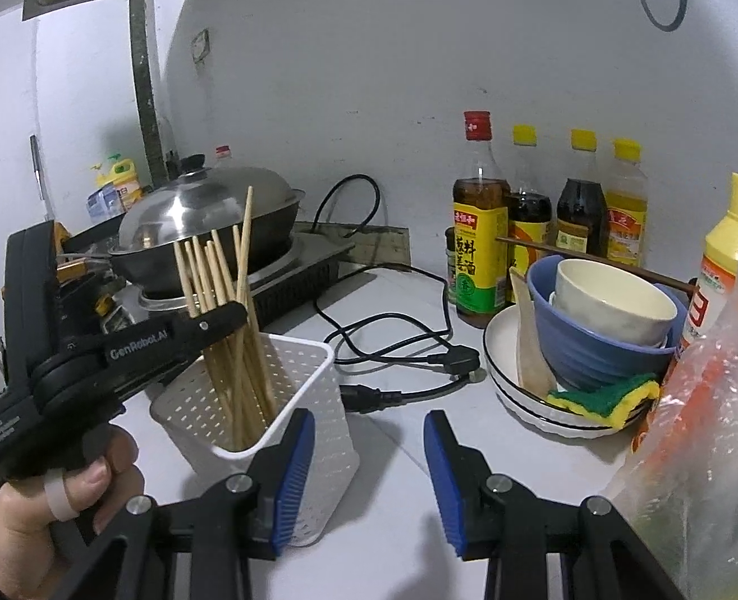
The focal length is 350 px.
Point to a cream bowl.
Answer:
(614, 305)

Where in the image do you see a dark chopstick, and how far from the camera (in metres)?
[633,270], 0.273 metres

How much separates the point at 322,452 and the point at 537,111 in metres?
0.461

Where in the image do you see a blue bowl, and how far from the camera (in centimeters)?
(585,355), 21.5 centimeters

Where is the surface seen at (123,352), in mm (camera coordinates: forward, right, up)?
(120, -106, -21)

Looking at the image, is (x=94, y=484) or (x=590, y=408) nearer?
(x=94, y=484)

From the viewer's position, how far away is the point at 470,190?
1.181 feet

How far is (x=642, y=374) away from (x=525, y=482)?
0.123m

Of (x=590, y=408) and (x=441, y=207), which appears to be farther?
(x=441, y=207)

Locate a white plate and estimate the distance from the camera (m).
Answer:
(507, 344), 0.331 m

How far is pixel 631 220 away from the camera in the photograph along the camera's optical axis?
1.006 feet

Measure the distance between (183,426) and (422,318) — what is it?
335 millimetres

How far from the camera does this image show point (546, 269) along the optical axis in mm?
305

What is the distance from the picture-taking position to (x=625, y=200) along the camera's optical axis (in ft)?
0.999

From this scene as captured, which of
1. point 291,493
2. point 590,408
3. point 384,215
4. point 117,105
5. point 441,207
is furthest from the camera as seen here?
point 117,105

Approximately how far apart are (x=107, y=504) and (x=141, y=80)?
4.154 feet

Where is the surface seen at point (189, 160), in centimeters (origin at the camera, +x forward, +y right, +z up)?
(44.8, -27.4, 22.0)

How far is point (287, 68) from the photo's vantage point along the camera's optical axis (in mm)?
579

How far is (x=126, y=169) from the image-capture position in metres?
0.882

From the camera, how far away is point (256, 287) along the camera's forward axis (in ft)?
1.429

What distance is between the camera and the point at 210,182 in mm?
418
